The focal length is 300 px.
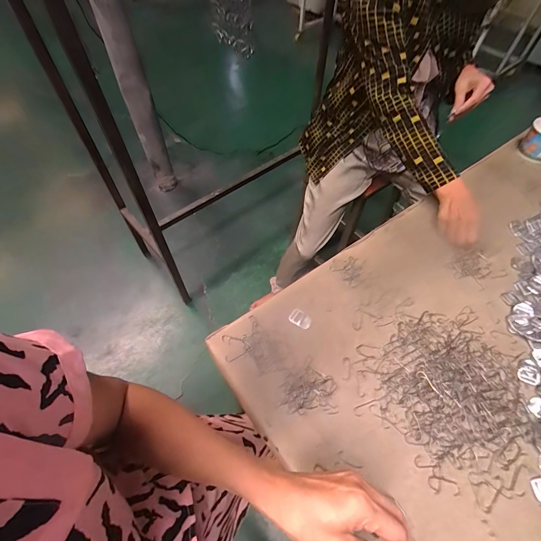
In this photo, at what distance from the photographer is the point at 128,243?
5.139 ft

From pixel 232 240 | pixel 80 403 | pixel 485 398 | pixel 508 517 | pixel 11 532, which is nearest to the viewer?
pixel 11 532

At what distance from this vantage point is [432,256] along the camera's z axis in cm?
62.2

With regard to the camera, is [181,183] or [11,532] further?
[181,183]

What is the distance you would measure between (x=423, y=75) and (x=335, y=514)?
922mm

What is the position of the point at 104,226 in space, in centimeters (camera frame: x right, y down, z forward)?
(-86.1, -22.8, 157.0)

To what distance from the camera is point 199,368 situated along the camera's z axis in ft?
4.178

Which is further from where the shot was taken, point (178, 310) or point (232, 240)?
point (232, 240)

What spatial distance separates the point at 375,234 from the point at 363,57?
0.411 metres

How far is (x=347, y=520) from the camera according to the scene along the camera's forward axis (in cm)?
24.8

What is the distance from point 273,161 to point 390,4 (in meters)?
0.924

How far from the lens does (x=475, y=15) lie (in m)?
0.731

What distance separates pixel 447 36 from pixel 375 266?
0.604 metres

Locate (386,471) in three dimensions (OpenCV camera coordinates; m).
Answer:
(0.159, 0.276, 0.415)

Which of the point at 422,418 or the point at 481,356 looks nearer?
the point at 422,418

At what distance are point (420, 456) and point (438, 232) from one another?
0.428 meters

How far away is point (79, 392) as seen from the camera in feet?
0.848

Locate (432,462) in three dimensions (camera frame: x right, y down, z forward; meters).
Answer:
(0.226, 0.267, 0.422)

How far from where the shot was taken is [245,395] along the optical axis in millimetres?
461

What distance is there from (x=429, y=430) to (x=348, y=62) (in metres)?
0.892

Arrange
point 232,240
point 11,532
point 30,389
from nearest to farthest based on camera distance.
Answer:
point 11,532 < point 30,389 < point 232,240

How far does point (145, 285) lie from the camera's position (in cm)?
157.1

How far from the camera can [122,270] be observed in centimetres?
161.8
